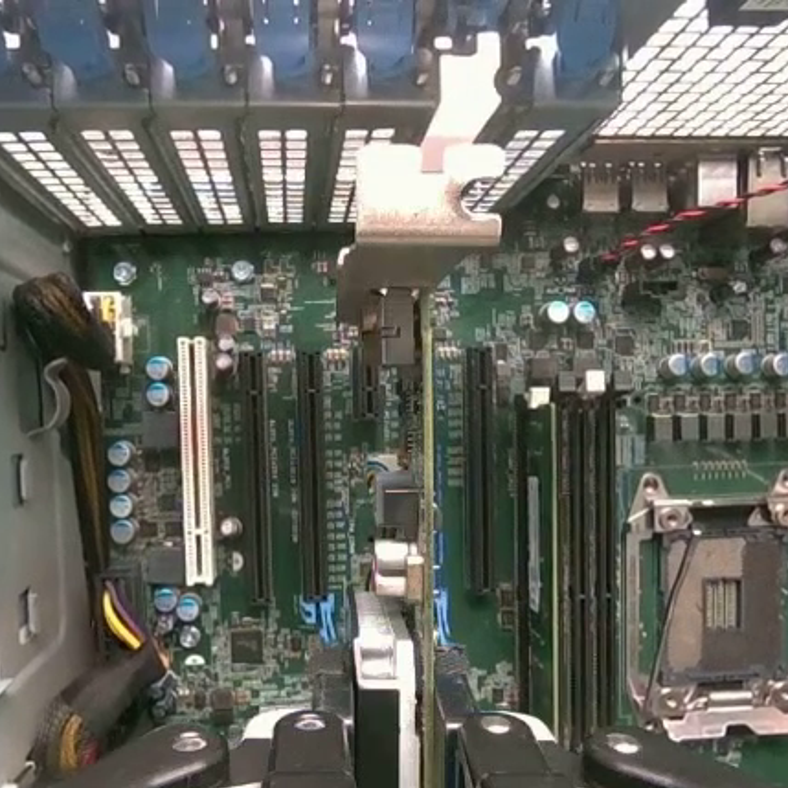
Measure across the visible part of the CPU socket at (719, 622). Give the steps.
Real size: about 8.8 cm
Edge pixels: (715, 498), (723, 733)
Size in the image = sqrt((723 - 715)^2 + (733 - 498)^2) = 235 px
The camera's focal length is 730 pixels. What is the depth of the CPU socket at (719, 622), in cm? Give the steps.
Distance from the camera = focal length * real size / size in the image = 730 * 8.8 / 235 = 27.3 cm
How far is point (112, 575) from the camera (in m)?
0.240
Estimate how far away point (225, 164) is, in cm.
18.8
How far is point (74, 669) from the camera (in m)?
0.243
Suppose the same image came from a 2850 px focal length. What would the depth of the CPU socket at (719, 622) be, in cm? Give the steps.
Distance from the camera = focal length * real size / size in the image = 2850 * 8.8 / 235 = 106.7 cm
